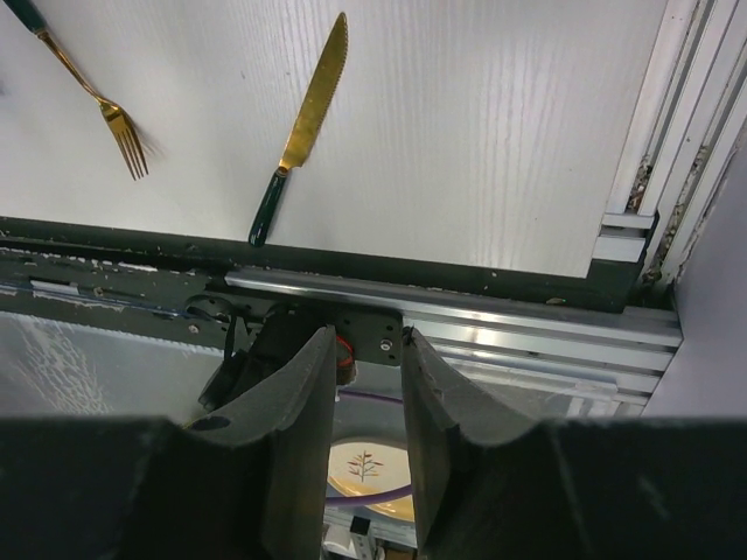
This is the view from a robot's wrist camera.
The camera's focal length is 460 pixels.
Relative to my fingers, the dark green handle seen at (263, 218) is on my left.
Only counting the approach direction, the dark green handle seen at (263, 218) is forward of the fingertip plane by 18.3 cm.
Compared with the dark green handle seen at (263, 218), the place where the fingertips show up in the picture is lower.
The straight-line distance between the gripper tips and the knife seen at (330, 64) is 19.3 cm.
